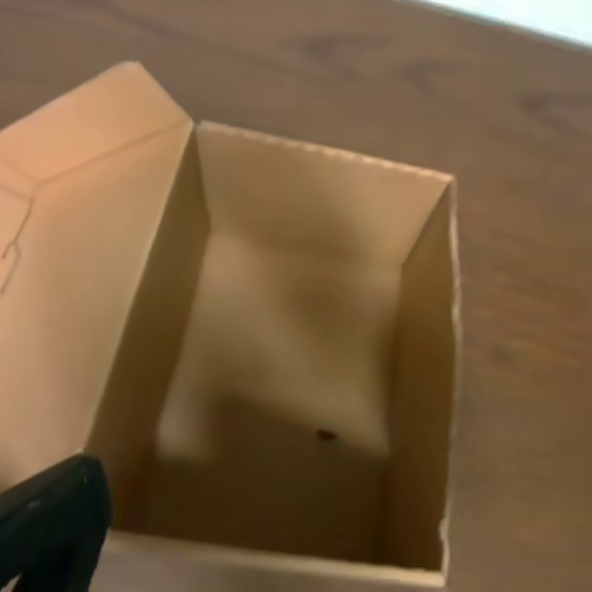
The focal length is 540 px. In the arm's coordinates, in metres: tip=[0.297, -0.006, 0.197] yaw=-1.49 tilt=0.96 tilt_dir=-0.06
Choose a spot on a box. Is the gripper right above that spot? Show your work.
Box: at (170, 303)
Spot straight below the gripper: (269, 545)
Error right in the picture ≈ -0.063 m
Error up in the picture ≈ 0.111 m
Picture right, in the arm's axes = (cos(yaw), sin(yaw)) = (cos(-1.49), sin(-1.49)) = (0.081, -0.997)
Picture up, in the arm's axes = (-sin(yaw), cos(yaw)) = (0.997, 0.081)
Move = error right × picture right + error up × picture up = -0.063 × (0.081, -0.997) + 0.111 × (0.997, 0.081) = (0.106, 0.072) m
Goal = tip + move = (0.297, -0.006) + (0.106, 0.072) = (0.403, 0.066) m
Length of the move = √(0.106² + 0.072²) = 0.128 m
Lined up (within 0.02 m)? 0.128 ≥ 0.02, so no
